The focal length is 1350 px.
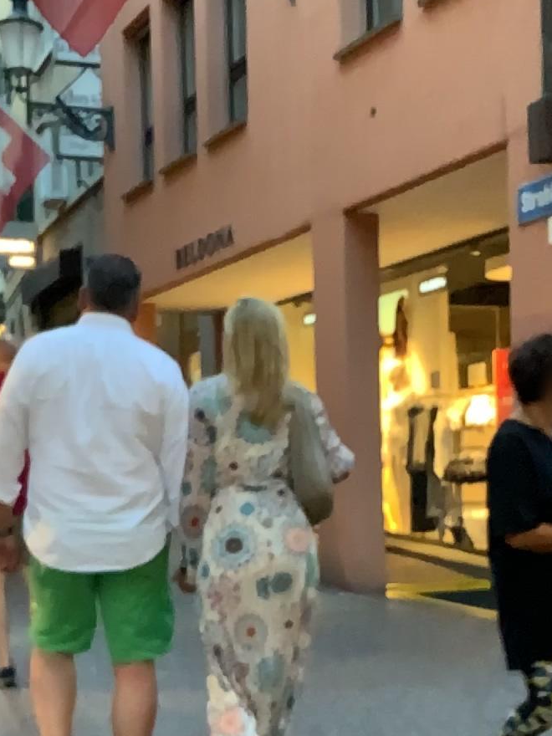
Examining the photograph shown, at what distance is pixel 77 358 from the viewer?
13.2 ft

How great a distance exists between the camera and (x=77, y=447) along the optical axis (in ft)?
13.1

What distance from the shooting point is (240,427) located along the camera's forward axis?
13.4 ft

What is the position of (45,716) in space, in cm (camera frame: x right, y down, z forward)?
(-71, 106, 405)

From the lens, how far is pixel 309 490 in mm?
4077

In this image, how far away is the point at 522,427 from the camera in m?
3.84

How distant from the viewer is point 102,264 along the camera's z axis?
13.8 feet

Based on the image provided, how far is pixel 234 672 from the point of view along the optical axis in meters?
3.94

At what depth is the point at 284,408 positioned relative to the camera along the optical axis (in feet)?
13.4

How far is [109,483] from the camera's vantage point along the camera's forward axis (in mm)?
3983
